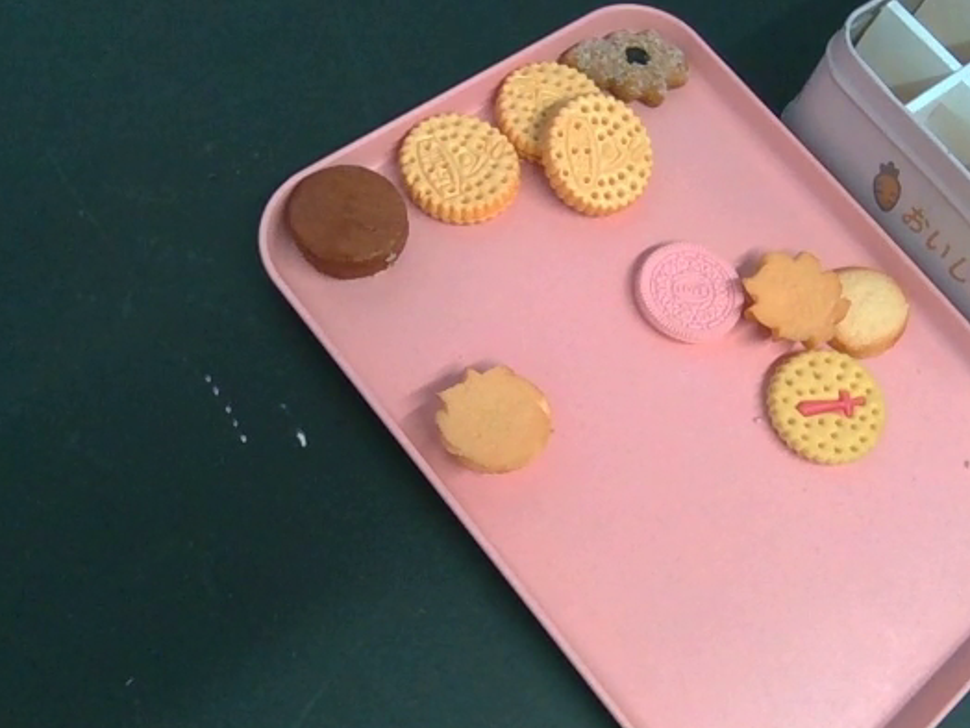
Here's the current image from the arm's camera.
1. Should I tell someone to clear more table space for the pale pink cookie seen at (689, 297) than for the salmon-pink tray seen at (776, 599)?
no
2. Suppose the picture is reflected across a vertical line. Would the pale pink cookie seen at (689, 297) then sit to the right or left of the plain dark brown cookie seen at (347, 213)?
left
3. Pulling a string tight with the plain dark brown cookie seen at (347, 213) as the anchor and the pale pink cookie seen at (689, 297) as the far end, which way does it stretch in the image, left or right?
right
4. Held at the same distance in front of a wrist camera, which would block more of the view, the salmon-pink tray seen at (776, 599) or the pale pink cookie seen at (689, 297)?
the salmon-pink tray
